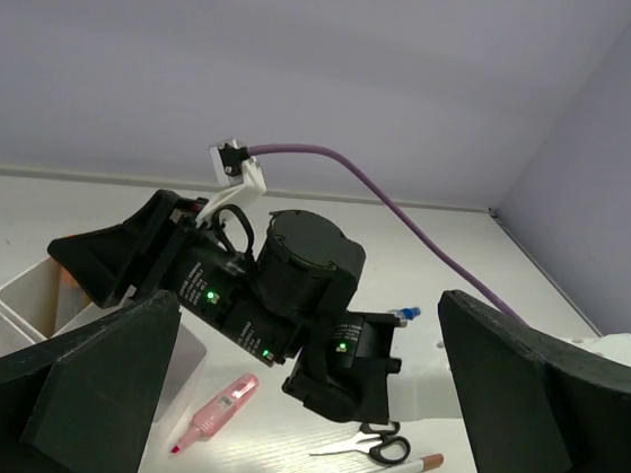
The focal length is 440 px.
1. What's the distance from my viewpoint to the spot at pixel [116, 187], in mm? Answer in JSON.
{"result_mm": 669}
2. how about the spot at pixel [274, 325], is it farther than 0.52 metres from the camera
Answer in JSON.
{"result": false}
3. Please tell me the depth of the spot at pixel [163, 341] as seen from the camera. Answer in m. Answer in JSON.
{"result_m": 0.138}
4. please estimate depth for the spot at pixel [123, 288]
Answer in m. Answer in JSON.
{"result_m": 0.331}
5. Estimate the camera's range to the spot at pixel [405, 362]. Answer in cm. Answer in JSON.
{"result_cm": 30.5}
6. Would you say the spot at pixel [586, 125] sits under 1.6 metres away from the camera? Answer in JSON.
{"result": true}
